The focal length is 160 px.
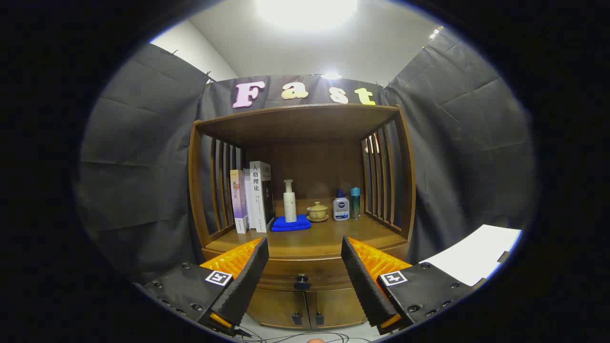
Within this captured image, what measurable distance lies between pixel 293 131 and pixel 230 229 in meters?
0.446

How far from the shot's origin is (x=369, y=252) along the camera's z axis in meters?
0.107

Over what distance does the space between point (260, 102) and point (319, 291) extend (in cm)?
148.0

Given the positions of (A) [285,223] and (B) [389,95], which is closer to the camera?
(A) [285,223]

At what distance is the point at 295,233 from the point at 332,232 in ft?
0.383

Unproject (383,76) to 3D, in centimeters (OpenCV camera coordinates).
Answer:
(95.1, -147.5, 138.6)

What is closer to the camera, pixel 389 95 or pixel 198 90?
pixel 198 90

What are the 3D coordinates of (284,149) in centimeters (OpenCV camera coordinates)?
(-10.6, -14.2, 67.2)

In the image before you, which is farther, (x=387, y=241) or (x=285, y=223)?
(x=285, y=223)

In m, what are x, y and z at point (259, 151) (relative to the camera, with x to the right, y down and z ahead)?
(-0.221, -0.135, 0.670)

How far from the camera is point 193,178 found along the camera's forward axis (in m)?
0.317

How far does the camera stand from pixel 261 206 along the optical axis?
481 millimetres

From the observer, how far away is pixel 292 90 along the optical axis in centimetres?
122.8

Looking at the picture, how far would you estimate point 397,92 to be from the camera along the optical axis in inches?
43.39

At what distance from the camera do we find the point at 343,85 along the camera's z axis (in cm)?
131.0

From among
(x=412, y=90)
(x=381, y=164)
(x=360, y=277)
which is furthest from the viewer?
(x=412, y=90)

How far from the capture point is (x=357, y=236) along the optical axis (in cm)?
40.4

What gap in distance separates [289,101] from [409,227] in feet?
4.448

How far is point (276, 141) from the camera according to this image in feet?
1.971

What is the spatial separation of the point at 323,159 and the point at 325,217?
0.282 m

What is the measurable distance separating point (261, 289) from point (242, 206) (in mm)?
308

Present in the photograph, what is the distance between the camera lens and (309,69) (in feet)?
5.217

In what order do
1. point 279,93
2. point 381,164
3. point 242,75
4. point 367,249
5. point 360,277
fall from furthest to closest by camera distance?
point 242,75
point 279,93
point 381,164
point 367,249
point 360,277
